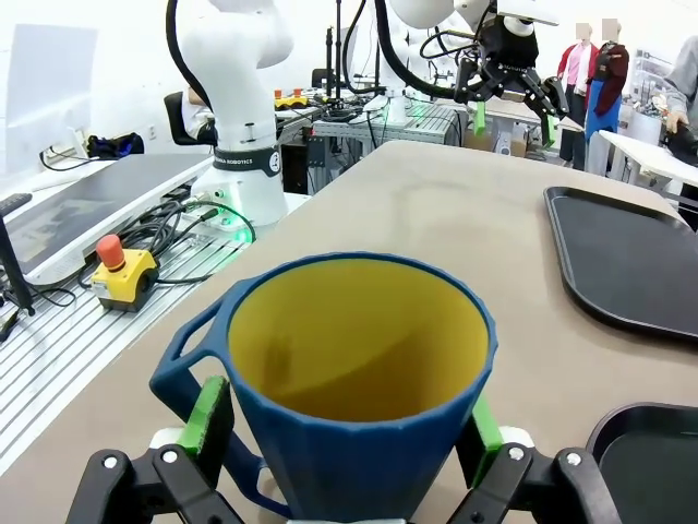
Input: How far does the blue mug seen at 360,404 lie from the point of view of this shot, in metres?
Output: 0.150 m
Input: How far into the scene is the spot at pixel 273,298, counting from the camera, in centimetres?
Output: 12.0 cm
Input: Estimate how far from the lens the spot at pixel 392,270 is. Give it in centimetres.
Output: 12.5 cm
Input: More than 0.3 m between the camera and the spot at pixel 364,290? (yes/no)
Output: no
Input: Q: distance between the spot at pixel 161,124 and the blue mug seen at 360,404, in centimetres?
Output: 328.2 cm
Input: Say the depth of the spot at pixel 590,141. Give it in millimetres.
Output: 2885 mm
